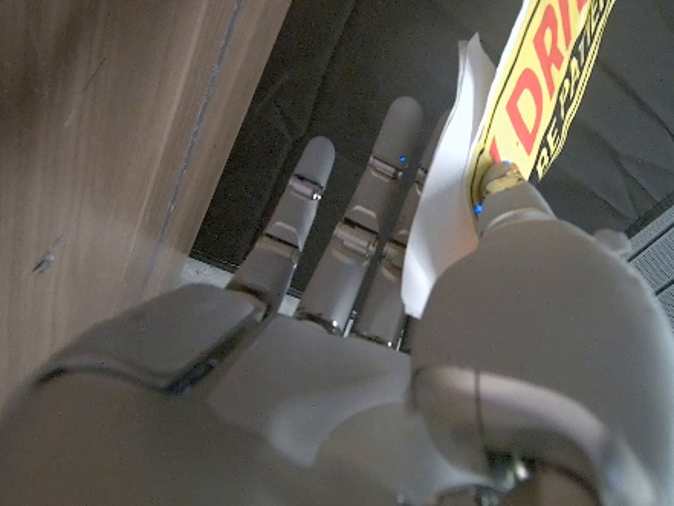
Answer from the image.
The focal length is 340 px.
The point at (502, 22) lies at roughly 51.5 centimeters from the camera.
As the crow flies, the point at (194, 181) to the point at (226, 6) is 24.7 centimeters.
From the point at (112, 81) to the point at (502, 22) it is 55.8 centimeters.
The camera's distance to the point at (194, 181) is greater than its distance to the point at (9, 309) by 26.8 centimeters.
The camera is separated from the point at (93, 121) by 20.5 centimeters.
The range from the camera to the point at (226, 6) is 28.8 centimeters.
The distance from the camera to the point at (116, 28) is 18.2 centimeters.
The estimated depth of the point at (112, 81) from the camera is 20.0 centimeters.
